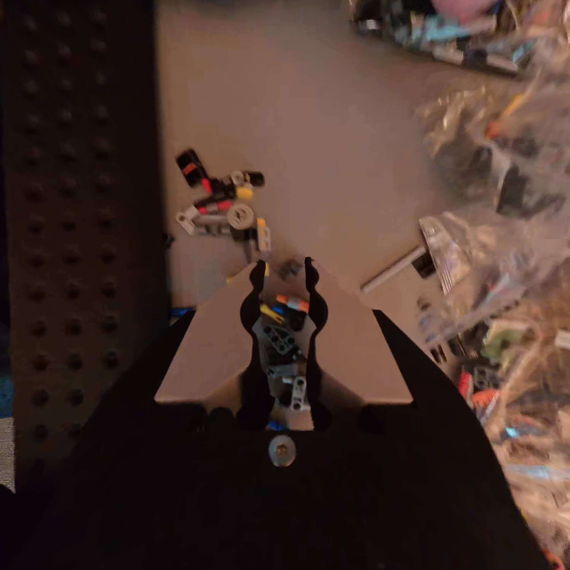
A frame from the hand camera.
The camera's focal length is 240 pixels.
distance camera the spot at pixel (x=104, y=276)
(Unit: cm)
14.9 centimeters.
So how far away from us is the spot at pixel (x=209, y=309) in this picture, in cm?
9.4 centimeters.
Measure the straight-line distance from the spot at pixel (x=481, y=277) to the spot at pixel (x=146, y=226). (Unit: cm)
23.4 centimeters.
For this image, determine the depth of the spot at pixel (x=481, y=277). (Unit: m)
0.170 meters.
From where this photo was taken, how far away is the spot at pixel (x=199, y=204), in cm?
17.2 centimeters.
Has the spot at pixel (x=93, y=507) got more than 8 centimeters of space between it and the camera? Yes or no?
No.
